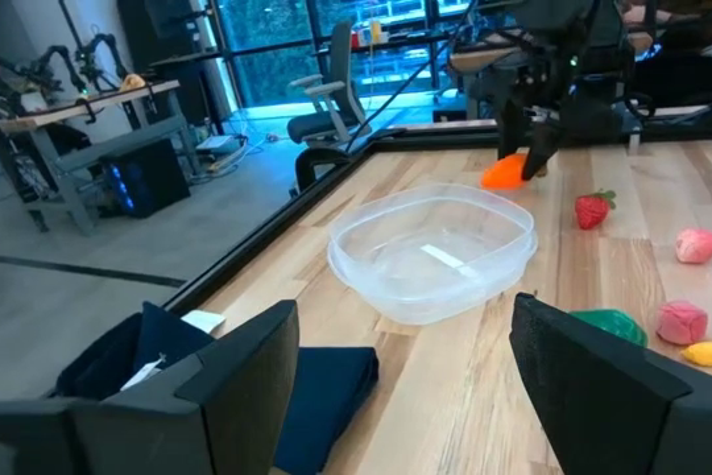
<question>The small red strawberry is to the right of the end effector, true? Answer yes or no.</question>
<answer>Yes</answer>
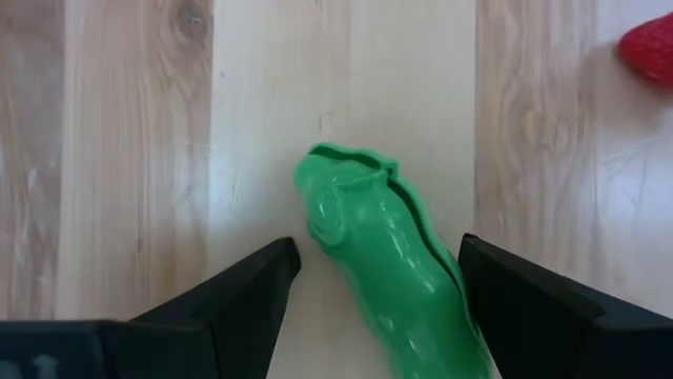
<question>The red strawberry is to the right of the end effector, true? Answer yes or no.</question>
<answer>Yes</answer>
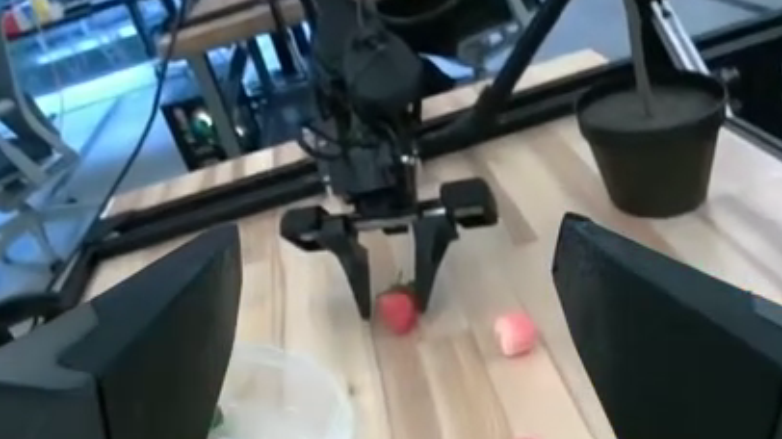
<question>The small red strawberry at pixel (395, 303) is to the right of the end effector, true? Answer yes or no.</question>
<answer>Yes</answer>
